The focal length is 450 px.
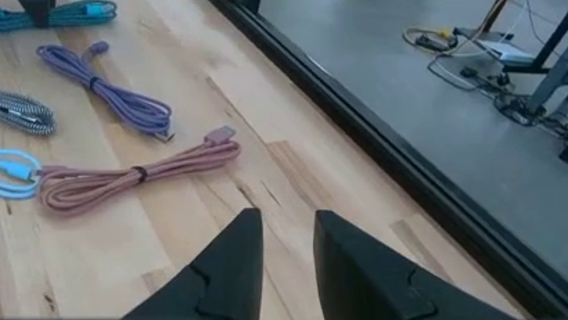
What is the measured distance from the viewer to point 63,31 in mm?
462

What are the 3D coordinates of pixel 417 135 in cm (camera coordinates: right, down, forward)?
(64.3, -12.2, 226.7)

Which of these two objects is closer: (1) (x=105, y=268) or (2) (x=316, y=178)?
(1) (x=105, y=268)

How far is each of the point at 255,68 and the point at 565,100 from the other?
2.823 m

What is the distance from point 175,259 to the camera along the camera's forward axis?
11.45 inches

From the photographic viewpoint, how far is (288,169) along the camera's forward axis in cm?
39.5

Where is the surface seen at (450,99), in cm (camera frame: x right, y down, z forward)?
(95.2, -35.1, 269.1)

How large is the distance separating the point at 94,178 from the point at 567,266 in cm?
198.1

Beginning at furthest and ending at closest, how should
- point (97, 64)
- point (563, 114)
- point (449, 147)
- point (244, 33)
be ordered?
1. point (563, 114)
2. point (449, 147)
3. point (244, 33)
4. point (97, 64)

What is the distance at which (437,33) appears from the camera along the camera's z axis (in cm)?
331.2

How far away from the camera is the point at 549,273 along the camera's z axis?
0.366m

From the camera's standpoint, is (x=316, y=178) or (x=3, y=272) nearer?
(x=3, y=272)

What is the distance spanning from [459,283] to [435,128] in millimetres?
2135

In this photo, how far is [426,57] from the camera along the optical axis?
10.022 feet

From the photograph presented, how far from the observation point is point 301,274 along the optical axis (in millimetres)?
313

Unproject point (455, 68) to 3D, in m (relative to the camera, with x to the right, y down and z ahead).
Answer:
(1.108, -0.598, 3.051)

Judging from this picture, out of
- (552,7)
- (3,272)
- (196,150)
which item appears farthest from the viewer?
(552,7)

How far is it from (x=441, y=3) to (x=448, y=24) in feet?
1.519

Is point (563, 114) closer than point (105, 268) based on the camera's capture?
No

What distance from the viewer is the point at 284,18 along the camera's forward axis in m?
2.913

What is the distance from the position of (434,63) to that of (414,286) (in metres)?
3.175

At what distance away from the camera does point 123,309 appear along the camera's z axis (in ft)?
0.836

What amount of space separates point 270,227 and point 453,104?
8.246 feet
